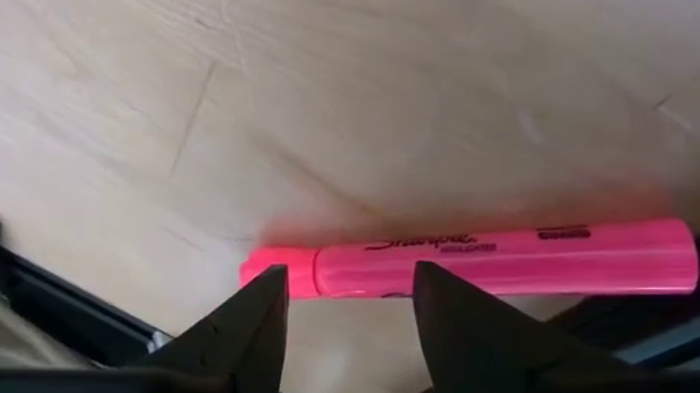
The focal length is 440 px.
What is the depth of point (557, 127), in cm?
10.8
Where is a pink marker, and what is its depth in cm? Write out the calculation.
Pixel: (479, 264)
Opposite edges: (240, 265), (697, 256)
Apparent size = √((697 - 240)² + (265 - 256)²) = 457 px
Physical size ≈ 12.9 cm
Depth = focal length × physical size / apparent size = 440 × 12.9 / 457 = 12.4 cm
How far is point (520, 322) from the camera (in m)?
0.07
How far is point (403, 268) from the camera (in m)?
0.13
